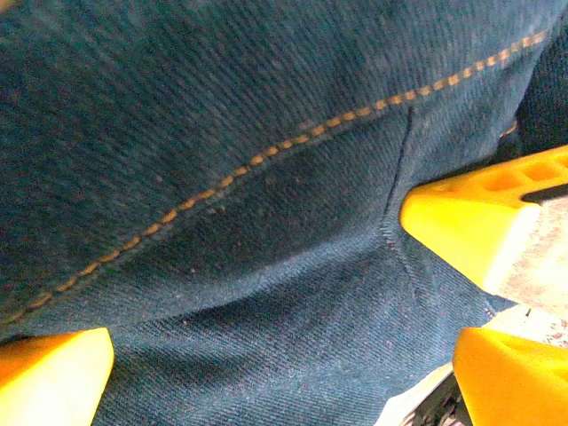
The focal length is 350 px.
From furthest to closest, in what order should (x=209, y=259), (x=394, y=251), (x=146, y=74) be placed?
(x=394, y=251), (x=209, y=259), (x=146, y=74)

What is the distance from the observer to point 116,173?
6.8 centimetres

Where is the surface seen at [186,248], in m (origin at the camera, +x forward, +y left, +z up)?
(0.084, 0.022, -0.008)

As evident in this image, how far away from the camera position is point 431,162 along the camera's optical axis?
4.62 inches

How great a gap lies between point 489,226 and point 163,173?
0.10 meters

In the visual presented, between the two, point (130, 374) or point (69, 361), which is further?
point (130, 374)

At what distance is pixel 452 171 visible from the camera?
12.5 cm

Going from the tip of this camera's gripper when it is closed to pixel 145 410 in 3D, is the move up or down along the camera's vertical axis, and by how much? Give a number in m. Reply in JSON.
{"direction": "down", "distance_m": 0.024}

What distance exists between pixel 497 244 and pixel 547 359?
0.04 metres

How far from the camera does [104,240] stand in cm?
7.2

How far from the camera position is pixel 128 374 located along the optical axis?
0.335 feet

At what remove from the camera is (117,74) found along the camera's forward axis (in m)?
0.06

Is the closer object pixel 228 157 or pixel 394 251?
pixel 228 157

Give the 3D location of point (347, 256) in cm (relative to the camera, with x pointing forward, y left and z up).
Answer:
(12.6, -2.5, -1.5)

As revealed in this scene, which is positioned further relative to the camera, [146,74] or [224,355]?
[224,355]

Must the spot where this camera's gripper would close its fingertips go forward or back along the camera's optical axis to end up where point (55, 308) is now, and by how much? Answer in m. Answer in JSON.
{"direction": "back", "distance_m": 0.020}

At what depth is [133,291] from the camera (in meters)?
0.08

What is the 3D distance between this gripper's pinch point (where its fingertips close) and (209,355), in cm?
2.8

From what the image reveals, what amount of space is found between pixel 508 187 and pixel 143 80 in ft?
0.37

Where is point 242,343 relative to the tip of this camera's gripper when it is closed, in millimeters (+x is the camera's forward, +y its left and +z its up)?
(18, 12, -7)

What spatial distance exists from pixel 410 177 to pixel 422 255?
0.04m

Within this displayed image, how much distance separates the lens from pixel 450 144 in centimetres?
11.5

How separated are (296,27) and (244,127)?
2.3 centimetres

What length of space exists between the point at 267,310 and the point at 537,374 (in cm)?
7.2

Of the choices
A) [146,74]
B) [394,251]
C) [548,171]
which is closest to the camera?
[146,74]

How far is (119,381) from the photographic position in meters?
0.10

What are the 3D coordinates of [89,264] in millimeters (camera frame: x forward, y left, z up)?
(72, 39, -10)
